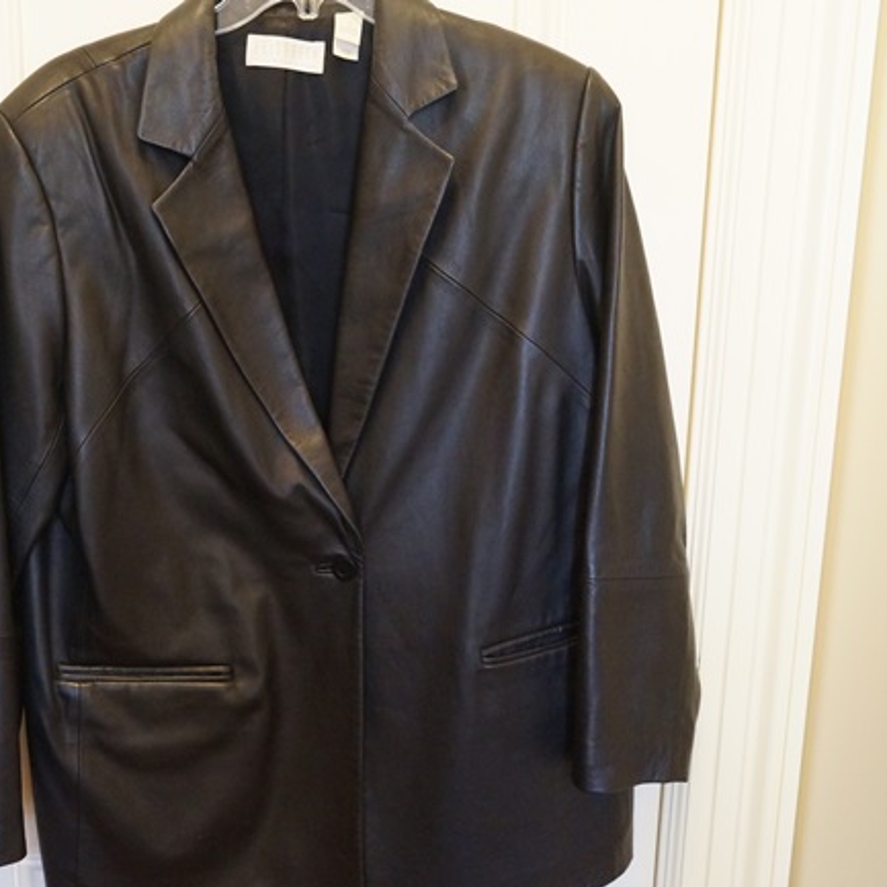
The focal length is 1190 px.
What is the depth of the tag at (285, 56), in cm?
94.8
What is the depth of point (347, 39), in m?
0.943
